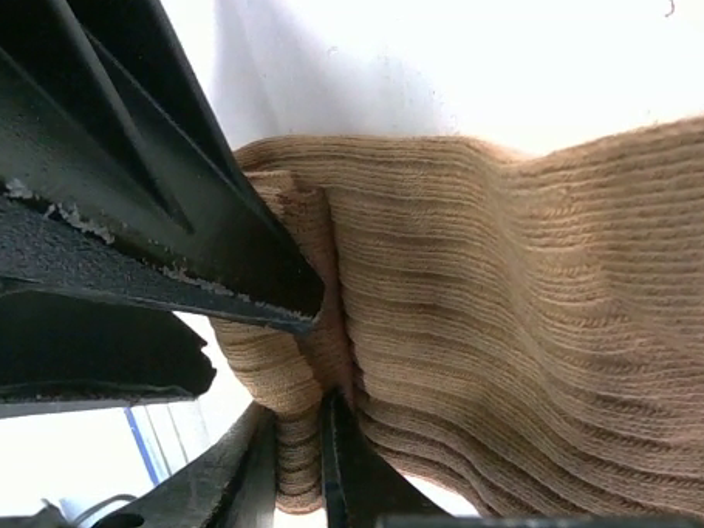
<question>distance gripper fingertips→the ribbed-knit tan sock seen at <562, 333> in cm? Digits only.</question>
<answer>8.1</answer>
